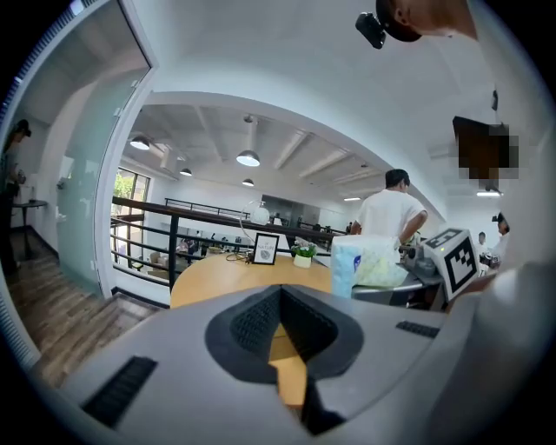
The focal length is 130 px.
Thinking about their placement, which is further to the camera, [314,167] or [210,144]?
[314,167]

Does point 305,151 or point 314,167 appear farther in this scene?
point 314,167

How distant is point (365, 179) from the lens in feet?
14.66

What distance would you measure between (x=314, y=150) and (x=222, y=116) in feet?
9.76

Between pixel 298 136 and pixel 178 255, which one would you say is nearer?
pixel 178 255

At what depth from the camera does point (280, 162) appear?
507.4 cm

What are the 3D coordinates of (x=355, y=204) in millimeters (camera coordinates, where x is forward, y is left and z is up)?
(6518, -4209, 957)

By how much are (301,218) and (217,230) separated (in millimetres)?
4163

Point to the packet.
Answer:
(365,262)

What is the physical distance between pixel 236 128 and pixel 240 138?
51.9 centimetres

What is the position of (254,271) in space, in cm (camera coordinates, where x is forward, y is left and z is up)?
(66.0, 12.9, -26.1)

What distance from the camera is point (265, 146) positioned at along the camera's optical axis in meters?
4.21

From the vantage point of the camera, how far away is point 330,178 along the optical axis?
549.5 centimetres

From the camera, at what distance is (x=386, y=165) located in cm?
145.7

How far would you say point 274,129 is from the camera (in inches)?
130.08

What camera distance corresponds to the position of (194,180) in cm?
536.9

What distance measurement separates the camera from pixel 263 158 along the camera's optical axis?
5115 millimetres

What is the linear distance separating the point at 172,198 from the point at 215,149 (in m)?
3.27
